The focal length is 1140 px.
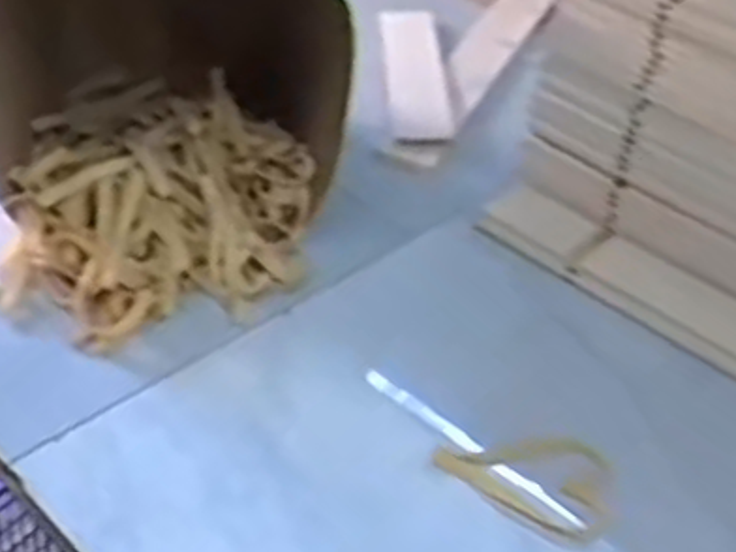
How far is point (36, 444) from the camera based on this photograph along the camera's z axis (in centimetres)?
75.9

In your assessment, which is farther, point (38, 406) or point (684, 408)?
point (684, 408)

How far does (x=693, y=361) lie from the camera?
2.924ft

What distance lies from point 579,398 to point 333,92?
0.988 ft

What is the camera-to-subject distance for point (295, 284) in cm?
91.0

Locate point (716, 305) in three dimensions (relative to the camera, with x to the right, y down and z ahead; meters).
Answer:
(0.272, 0.022, 0.920)

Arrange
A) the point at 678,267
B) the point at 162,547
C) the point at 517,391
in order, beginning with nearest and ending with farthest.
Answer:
the point at 162,547
the point at 517,391
the point at 678,267

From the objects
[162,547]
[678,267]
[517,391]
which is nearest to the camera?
[162,547]

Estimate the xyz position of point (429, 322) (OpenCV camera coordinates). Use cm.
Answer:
(4.8, 3.6, 90.4)

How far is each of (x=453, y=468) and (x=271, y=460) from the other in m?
0.122

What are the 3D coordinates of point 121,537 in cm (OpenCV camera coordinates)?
(-15.5, 16.4, 71.5)

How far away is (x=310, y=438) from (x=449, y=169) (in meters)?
0.348

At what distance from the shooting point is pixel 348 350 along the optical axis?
0.873 meters

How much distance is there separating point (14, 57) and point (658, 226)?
1.823ft

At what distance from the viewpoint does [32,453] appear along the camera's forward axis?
75.1 centimetres

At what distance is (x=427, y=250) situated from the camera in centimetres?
97.1

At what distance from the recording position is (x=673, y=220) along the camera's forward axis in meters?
0.933

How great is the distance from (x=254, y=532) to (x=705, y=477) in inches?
12.37

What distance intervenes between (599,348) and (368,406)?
0.659 feet

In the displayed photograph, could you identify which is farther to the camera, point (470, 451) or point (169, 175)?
point (169, 175)

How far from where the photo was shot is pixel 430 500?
0.761 meters

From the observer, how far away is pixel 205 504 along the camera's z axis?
2.449ft

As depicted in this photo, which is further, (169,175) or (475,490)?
(169,175)
